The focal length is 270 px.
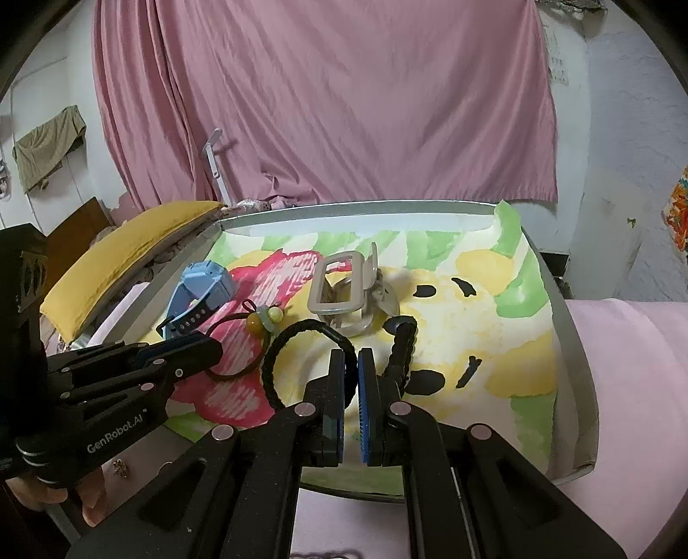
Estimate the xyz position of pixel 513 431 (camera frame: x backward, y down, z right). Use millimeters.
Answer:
(-99, 70, 84)

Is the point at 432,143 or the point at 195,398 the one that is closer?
the point at 195,398

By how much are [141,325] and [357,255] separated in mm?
223

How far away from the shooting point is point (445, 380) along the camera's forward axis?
0.443 feet

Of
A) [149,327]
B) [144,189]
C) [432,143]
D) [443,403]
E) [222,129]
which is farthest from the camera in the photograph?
[144,189]

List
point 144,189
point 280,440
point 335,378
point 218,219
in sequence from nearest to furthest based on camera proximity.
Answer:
point 280,440 → point 335,378 → point 218,219 → point 144,189

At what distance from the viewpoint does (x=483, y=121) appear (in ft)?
2.396

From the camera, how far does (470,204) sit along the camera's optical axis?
23.5 cm

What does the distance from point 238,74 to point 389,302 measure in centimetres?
121.9

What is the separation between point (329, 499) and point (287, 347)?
4.05 inches

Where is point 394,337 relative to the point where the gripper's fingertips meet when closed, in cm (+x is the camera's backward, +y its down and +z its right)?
(-3.7, -0.7, 2.9)

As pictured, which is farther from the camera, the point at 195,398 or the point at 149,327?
the point at 149,327

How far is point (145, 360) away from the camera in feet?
0.394

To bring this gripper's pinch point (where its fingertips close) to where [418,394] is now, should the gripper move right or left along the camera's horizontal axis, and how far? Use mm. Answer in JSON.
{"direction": "right", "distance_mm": 38}

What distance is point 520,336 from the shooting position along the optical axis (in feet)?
0.461

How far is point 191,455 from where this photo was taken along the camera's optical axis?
53 millimetres

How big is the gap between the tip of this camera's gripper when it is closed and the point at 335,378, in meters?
0.032

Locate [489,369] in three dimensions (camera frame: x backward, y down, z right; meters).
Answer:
(-0.132, 0.046, 0.083)

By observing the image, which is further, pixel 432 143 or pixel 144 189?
pixel 144 189

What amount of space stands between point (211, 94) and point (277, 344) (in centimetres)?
134.7

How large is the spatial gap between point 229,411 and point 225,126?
1313 mm

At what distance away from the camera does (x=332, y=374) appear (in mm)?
101

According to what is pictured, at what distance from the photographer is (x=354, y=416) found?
12.9cm

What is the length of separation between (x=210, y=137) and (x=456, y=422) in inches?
55.27

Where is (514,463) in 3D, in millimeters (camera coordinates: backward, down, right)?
(-49, 47, 45)

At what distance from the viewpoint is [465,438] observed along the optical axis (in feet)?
0.211

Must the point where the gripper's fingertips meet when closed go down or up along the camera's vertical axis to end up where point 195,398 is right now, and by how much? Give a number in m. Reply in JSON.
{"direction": "down", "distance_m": 0.033}
